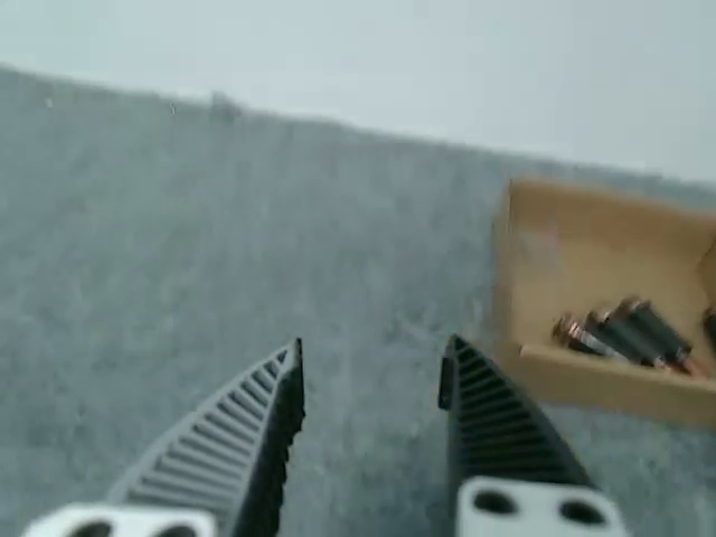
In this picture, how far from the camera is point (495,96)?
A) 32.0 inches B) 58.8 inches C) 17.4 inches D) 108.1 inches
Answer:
C
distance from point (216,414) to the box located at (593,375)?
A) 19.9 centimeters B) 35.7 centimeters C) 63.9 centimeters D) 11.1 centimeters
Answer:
A
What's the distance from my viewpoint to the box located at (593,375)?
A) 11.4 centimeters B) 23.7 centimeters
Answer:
B
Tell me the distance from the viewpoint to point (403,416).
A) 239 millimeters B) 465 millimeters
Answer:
A
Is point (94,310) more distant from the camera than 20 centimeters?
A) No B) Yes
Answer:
B
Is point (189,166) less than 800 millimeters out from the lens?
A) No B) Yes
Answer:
B
